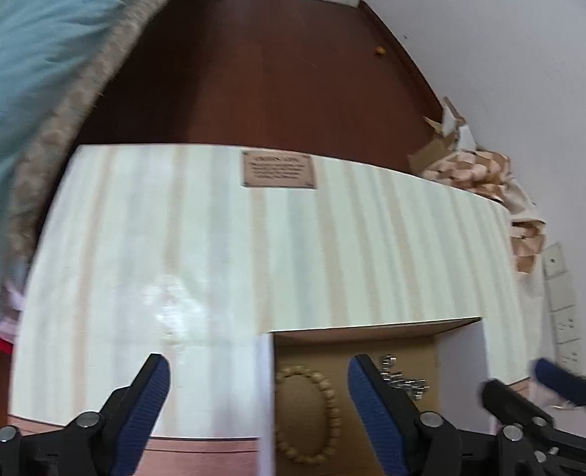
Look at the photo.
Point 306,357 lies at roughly 23.2 centimetres from the camera.
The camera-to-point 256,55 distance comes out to 117.0 centimetres.
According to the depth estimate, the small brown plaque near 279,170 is 31.4 centimetres from the camera.
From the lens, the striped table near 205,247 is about 26.3 centimetres away.
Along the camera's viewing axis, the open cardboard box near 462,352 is 22.3 centimetres out.
